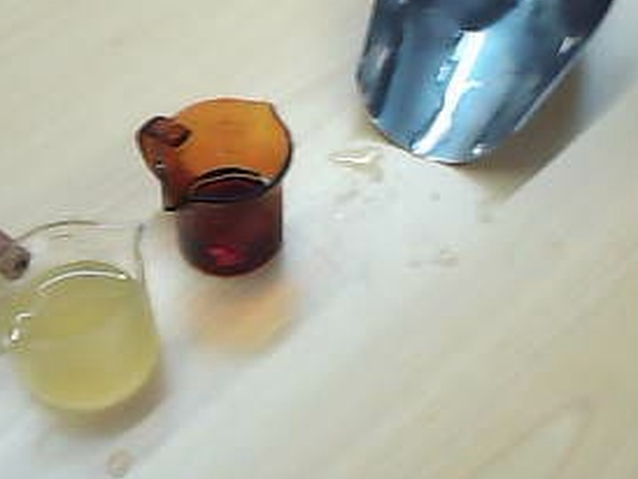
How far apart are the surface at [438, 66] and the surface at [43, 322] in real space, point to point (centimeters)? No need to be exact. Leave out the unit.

23

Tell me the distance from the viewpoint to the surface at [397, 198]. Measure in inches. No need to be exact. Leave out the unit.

20

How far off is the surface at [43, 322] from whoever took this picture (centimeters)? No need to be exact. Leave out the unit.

44

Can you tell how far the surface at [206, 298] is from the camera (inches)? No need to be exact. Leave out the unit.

19

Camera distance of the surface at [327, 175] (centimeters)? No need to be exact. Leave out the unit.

52

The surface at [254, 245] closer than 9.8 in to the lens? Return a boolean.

False

